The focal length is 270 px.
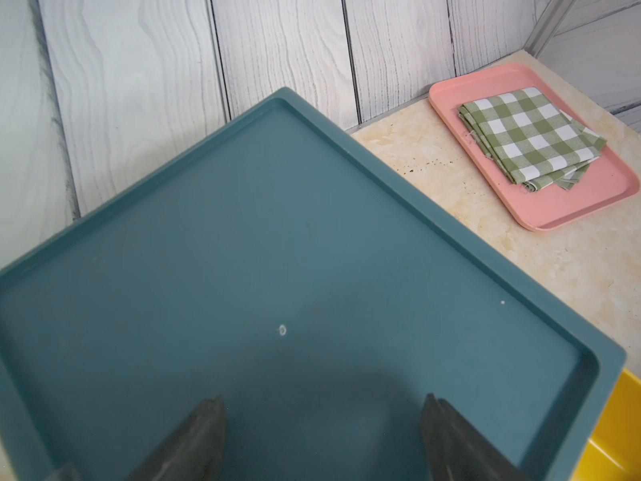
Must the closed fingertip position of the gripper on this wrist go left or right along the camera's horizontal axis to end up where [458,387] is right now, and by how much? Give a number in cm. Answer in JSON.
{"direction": "right", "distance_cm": 5.3}

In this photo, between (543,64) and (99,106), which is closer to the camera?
(99,106)

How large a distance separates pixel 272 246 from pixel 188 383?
61mm

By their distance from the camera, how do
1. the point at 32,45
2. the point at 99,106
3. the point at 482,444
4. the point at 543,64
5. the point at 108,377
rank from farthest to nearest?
1. the point at 543,64
2. the point at 99,106
3. the point at 32,45
4. the point at 108,377
5. the point at 482,444

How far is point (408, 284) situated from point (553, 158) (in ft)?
1.55

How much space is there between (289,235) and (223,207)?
37 mm

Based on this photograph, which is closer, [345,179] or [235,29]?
[345,179]

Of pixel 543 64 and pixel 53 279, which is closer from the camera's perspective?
pixel 53 279

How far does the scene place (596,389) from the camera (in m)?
0.10

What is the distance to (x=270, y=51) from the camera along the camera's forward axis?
326 mm

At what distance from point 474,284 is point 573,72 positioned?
715 millimetres

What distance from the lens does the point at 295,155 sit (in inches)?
5.89

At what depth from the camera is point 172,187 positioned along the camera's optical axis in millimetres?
139

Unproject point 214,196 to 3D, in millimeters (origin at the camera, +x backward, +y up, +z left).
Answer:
(-137, 20, 54)

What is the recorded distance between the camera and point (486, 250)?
119 millimetres

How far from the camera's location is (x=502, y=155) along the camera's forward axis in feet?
1.43

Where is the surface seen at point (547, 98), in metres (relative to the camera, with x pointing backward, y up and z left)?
(-0.486, 0.230, -0.392)

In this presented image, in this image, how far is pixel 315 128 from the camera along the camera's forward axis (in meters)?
0.15

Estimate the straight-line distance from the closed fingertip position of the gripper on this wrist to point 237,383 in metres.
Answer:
0.03

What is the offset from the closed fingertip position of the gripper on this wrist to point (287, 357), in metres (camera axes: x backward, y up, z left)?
(-0.011, 0.012, 0.012)

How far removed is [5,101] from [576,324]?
41.6 centimetres

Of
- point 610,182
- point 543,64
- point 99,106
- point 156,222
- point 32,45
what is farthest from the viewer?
point 543,64

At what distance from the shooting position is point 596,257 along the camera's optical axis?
38.0cm

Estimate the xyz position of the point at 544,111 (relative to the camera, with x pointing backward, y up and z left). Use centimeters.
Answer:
(-47.2, 20.4, -37.7)

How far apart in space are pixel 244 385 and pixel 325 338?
0.115ft

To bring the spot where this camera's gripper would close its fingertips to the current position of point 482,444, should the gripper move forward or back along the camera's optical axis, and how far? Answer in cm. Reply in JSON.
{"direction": "back", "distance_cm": 2.4}

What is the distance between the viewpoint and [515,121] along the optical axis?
46.3cm
